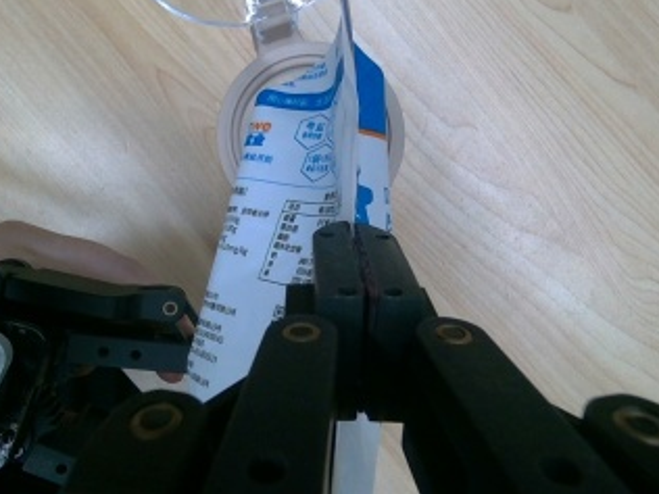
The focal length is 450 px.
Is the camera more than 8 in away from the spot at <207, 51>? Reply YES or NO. YES
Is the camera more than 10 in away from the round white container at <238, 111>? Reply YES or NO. NO
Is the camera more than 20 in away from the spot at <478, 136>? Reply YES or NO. NO
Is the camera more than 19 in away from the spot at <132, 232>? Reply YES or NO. NO
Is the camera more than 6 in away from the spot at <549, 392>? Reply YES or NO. YES
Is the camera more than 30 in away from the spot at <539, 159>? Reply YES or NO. NO
